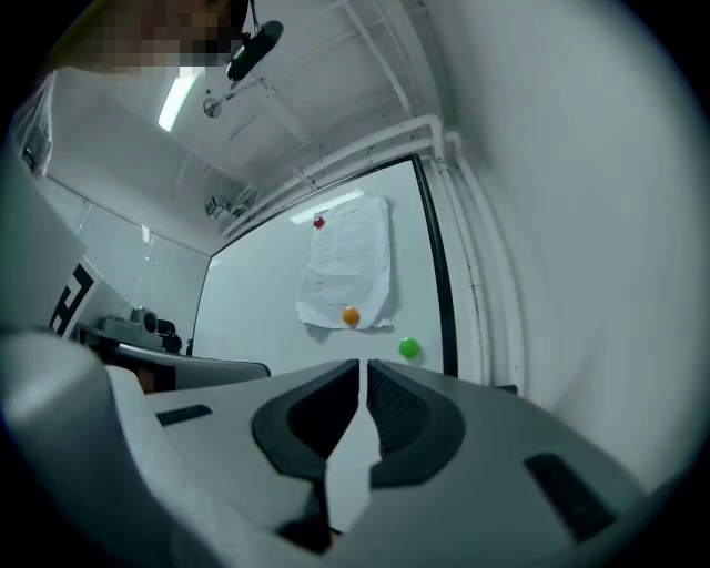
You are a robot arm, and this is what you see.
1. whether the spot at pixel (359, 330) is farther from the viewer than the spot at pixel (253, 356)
no
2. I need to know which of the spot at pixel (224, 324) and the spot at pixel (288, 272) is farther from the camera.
the spot at pixel (224, 324)
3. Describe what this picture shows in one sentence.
A fisheye view past a gripper's dark jaws shows a whiteboard with a wrinkled sheet of paper and colourful round magnets on it, in a room with white walls and pipes.
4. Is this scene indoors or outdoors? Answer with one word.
Indoors
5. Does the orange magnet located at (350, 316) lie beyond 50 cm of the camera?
no
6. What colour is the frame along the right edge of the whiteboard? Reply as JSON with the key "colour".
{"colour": "black"}
